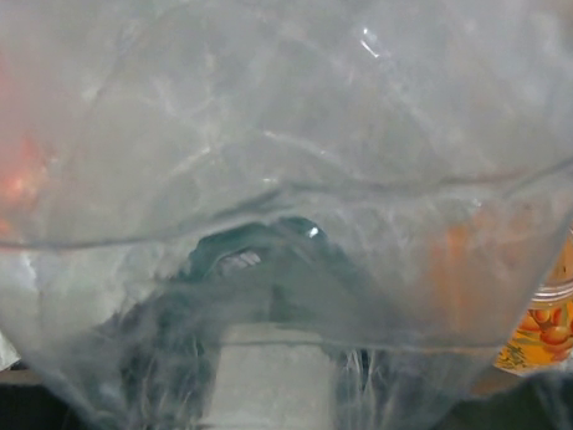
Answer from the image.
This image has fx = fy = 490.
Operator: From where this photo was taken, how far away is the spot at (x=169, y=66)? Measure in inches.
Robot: Somewhere near 17.5 inches.
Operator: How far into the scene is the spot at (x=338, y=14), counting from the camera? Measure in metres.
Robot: The camera is 0.460 metres from the spot at (x=338, y=14).
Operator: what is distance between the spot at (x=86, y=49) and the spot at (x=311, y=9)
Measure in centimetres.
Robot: Looks like 21.4 centimetres.
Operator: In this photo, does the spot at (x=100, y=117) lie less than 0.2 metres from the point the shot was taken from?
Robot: no
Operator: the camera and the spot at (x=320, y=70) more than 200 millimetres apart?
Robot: yes
